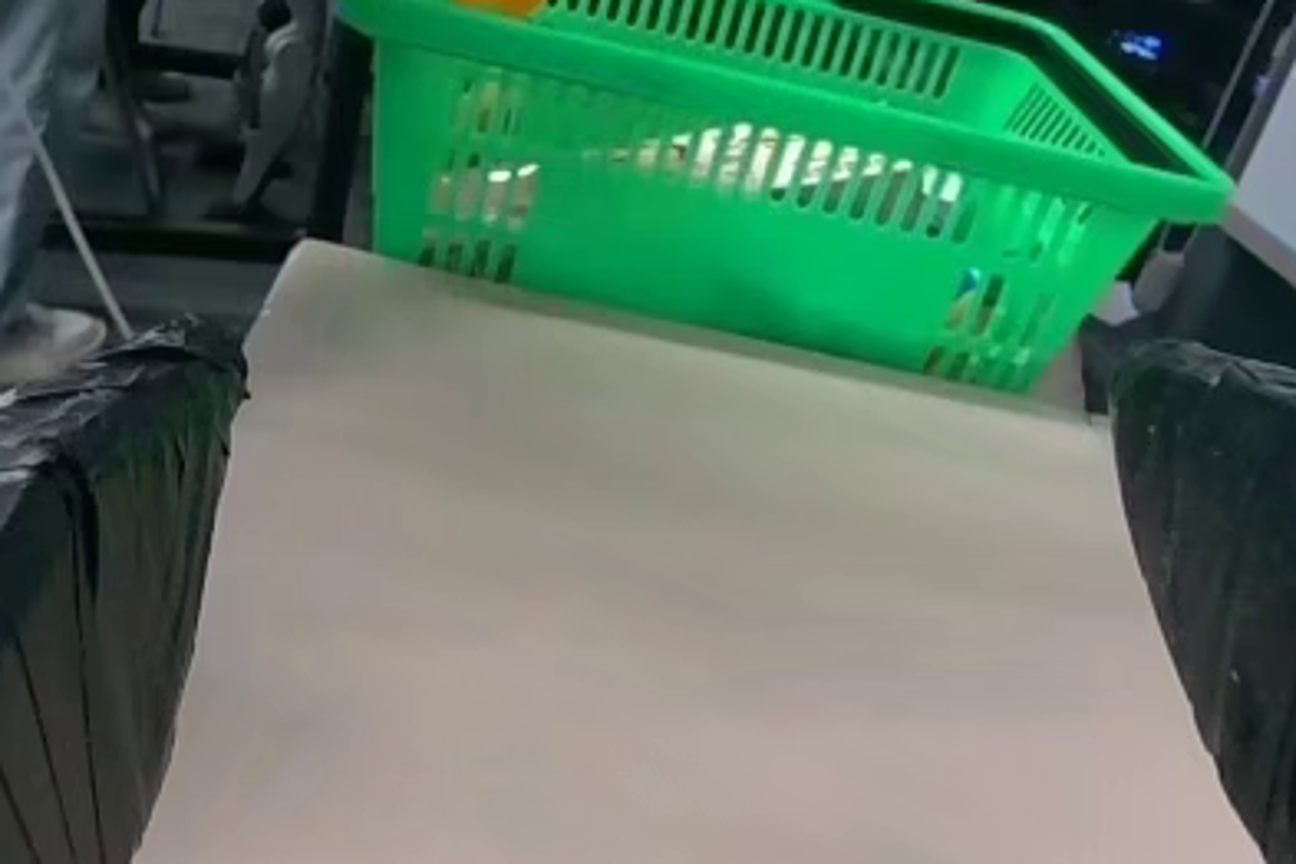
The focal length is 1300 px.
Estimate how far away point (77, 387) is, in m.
0.082
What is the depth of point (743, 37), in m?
0.789
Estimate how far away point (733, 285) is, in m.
0.613
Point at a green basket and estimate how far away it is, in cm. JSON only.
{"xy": [733, 136], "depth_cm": 57.8}
